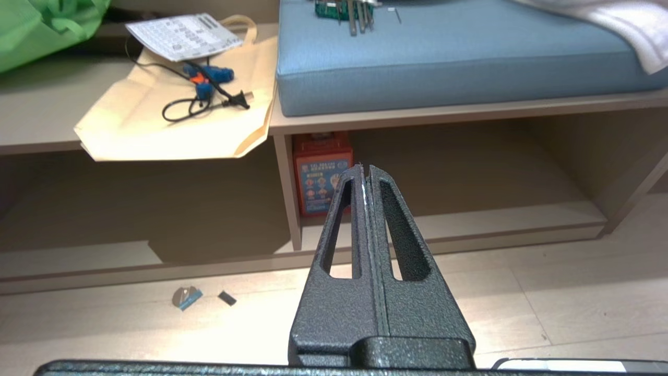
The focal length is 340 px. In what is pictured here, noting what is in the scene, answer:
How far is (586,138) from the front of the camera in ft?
2.96

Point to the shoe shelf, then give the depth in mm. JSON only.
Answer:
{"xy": [470, 222], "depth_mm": 861}

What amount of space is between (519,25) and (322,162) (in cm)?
46.3

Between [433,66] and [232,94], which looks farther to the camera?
[232,94]

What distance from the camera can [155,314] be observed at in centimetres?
78.2

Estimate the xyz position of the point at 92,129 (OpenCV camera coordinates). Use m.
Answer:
(-0.383, -0.096, 0.533)

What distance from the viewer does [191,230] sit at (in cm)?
86.3

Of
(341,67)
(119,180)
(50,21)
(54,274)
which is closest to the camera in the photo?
(341,67)

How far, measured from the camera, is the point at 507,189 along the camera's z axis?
0.93 m

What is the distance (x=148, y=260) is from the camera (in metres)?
0.81

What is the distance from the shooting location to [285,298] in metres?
0.80

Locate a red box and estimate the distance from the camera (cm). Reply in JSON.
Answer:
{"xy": [320, 173], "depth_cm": 80.0}

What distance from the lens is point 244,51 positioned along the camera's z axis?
785 mm

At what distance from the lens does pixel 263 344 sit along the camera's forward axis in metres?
0.73

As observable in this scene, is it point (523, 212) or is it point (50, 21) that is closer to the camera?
point (50, 21)

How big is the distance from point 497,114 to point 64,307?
3.400 feet

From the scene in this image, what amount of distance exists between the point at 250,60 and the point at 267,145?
0.35 metres

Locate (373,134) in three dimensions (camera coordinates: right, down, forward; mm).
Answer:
(125, -181, 1102)

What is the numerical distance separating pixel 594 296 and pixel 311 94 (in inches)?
31.48
